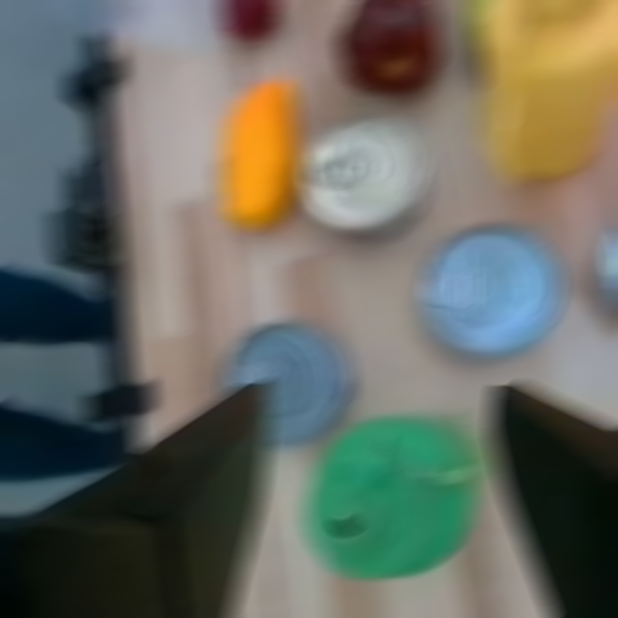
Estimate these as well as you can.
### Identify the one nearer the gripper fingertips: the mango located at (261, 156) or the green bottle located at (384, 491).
the green bottle

